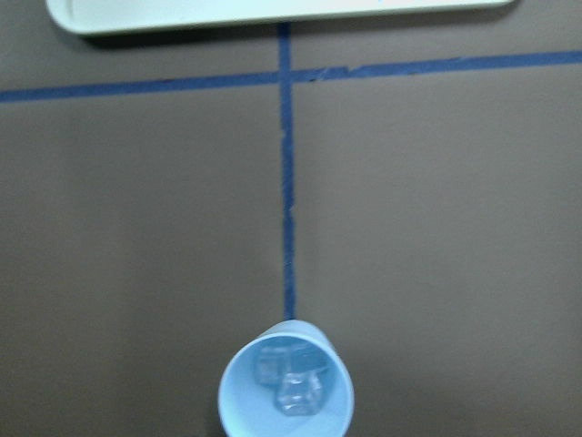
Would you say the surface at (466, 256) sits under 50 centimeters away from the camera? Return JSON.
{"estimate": true}
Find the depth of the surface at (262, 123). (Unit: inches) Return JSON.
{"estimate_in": 13.0}
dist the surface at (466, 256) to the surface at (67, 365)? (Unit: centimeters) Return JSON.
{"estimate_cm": 32.5}
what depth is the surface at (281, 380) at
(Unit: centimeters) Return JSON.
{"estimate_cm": 31.4}
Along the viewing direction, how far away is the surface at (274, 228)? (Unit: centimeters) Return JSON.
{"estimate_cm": 32.7}
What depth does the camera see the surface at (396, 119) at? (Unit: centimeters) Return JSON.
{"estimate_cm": 32.1}
